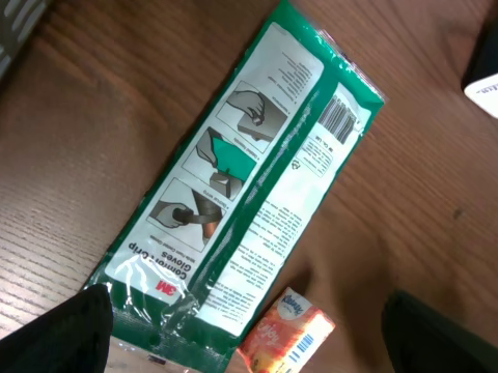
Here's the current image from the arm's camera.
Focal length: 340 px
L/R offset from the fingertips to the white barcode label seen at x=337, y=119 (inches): right by 3
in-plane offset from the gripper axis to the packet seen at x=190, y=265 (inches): left by 2, then down by 4
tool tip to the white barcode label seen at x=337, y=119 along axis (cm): 23
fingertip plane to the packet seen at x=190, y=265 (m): 0.14
